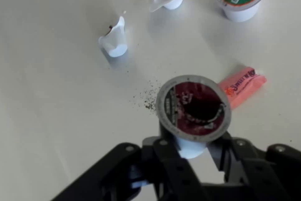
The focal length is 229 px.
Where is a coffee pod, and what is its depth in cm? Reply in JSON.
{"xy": [193, 113], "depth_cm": 14.7}
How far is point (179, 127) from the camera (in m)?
0.141
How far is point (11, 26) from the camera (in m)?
0.399
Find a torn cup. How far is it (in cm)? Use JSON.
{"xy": [114, 42], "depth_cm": 29.6}
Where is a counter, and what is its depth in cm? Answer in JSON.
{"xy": [38, 98], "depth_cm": 37.1}
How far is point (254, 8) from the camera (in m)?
0.235
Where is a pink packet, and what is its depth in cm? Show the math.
Position in the image: (242, 87)
Edge pixels: (234, 73), (250, 95)
Size in the image = sqrt((250 - 234)^2 + (95 - 73)^2) = 27 px
Physical size: about 3.0 cm
Distance = focal length * physical size / size in the image = 229 * 3.0 / 27 = 25.4 cm
